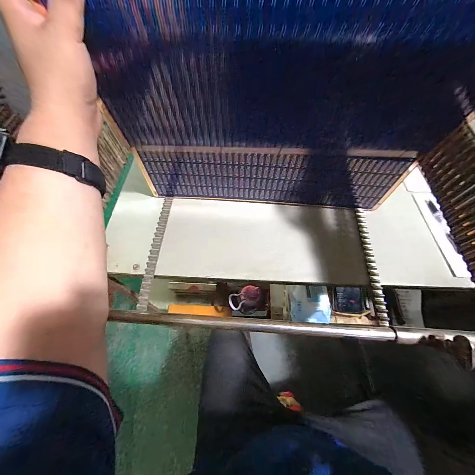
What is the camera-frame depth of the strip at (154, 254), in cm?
43.7
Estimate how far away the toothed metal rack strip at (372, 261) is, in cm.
42.7
